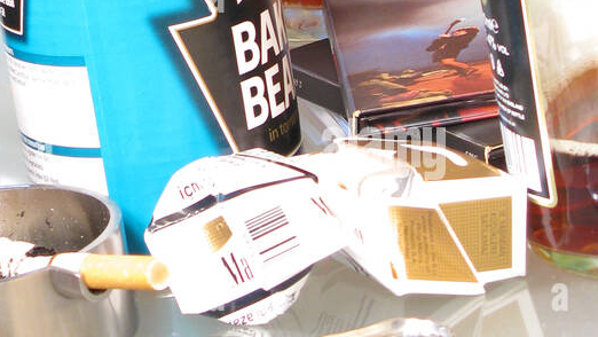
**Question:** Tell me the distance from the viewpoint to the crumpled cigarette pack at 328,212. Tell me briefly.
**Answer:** Roughly 55.9 cm from the viewpoint.

